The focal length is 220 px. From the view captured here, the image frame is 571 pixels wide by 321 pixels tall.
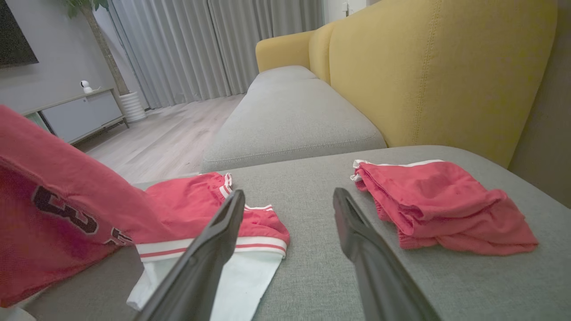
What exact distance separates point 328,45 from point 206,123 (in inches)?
56.63

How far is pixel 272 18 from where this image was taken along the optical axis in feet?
10.098

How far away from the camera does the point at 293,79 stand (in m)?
1.531

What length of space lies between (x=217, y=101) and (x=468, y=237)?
3529 mm

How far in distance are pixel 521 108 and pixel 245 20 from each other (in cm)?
353.3

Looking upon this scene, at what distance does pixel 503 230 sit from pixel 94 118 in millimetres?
3081

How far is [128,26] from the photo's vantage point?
3.101m

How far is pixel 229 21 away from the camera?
3.095m

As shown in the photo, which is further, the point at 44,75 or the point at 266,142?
the point at 44,75

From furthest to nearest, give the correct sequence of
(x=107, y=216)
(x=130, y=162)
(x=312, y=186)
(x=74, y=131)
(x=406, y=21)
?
(x=74, y=131)
(x=130, y=162)
(x=406, y=21)
(x=312, y=186)
(x=107, y=216)

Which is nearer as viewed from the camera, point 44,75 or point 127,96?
point 44,75

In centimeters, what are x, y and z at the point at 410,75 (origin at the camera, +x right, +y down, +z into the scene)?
(28.8, -23.8, 49.9)

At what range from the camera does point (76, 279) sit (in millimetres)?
255

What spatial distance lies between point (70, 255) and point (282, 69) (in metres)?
2.375

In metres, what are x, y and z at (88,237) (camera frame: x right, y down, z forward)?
(-0.242, 0.073, 0.260)

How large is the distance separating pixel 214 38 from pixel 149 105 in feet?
5.259

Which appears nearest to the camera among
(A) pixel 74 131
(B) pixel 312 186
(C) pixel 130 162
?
(B) pixel 312 186

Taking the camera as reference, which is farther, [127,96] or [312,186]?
[127,96]

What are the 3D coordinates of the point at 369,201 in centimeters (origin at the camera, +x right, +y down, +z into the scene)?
(11.4, 3.2, 29.8)

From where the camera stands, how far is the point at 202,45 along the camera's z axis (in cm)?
326.0

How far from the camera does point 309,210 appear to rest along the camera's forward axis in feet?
0.981

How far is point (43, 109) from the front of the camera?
1.729 meters

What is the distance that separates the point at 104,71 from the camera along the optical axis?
2.753 m
